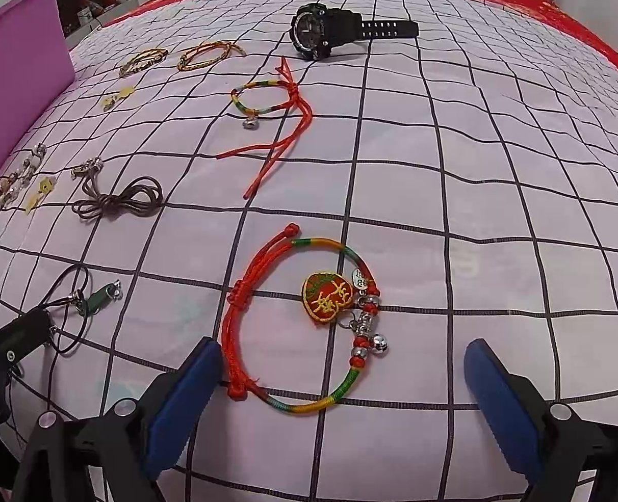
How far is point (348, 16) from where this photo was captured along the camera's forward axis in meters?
0.211

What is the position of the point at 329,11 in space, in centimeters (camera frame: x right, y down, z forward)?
(1.1, -20.2, 20.7)

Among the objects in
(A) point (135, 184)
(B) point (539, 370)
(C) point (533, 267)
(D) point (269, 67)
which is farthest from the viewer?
(D) point (269, 67)

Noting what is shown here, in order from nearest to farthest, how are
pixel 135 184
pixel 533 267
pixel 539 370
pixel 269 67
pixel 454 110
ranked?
1. pixel 539 370
2. pixel 533 267
3. pixel 135 184
4. pixel 454 110
5. pixel 269 67

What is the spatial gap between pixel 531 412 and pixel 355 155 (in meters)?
0.144

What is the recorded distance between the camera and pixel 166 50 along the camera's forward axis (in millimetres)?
301

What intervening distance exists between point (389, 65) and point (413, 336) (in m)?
0.221

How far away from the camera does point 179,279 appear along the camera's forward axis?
131 millimetres

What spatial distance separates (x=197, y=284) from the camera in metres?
0.129

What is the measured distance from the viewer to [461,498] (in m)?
0.076

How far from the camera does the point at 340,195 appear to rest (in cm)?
14.8

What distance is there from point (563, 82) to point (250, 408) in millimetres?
412

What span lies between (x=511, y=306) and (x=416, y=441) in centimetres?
6.8

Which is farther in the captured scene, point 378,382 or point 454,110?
point 454,110

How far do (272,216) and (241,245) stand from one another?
2.0cm

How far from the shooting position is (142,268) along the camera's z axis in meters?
0.135

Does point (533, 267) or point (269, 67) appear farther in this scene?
point (269, 67)

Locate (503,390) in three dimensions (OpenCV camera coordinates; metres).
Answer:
(0.055, 0.040, 0.071)

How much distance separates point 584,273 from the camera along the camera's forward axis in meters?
0.108

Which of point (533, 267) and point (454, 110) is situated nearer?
point (533, 267)

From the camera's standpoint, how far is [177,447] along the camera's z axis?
0.070 metres

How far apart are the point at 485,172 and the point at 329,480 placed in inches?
6.62

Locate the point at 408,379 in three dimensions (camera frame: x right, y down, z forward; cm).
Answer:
(3.5, 4.6, 10.2)
